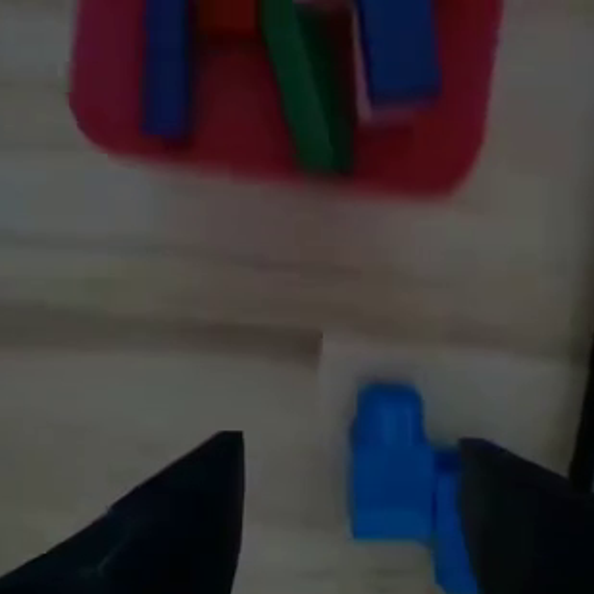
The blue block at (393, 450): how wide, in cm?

I'd put it at 3.2 centimeters.

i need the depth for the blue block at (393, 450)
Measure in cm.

It's 24.6 centimeters away.

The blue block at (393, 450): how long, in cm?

It's about 6.1 centimeters long.

